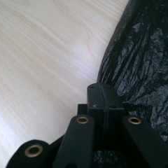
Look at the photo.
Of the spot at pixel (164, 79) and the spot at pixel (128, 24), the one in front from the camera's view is the spot at pixel (164, 79).
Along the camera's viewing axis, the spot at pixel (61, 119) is twelve centimetres out.
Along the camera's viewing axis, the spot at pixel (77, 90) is thirteen centimetres out.
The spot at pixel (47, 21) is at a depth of sixteen centimetres.
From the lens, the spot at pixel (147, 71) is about twelve centimetres away.
